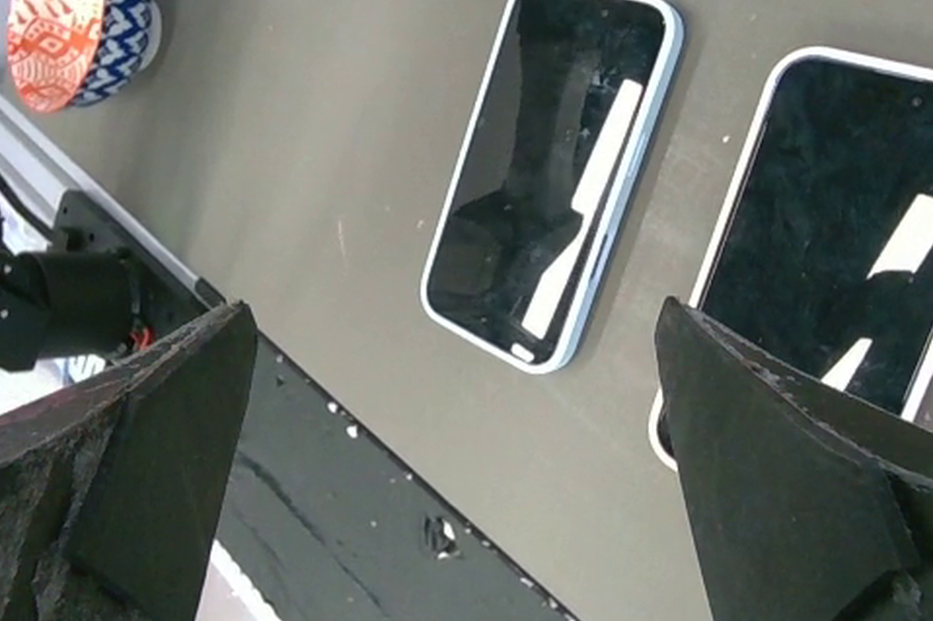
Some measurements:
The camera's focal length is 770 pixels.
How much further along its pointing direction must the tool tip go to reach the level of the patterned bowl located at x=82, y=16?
304 mm
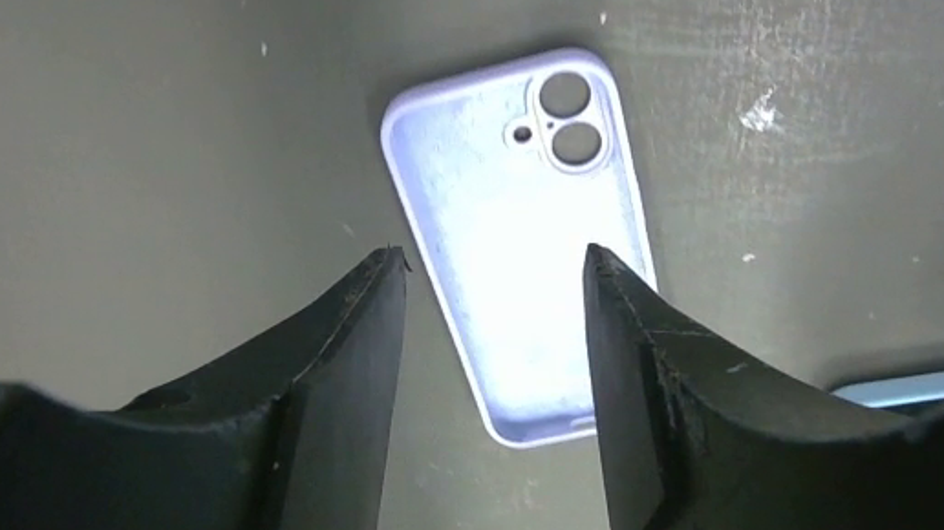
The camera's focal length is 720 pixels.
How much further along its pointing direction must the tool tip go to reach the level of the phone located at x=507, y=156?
75 mm
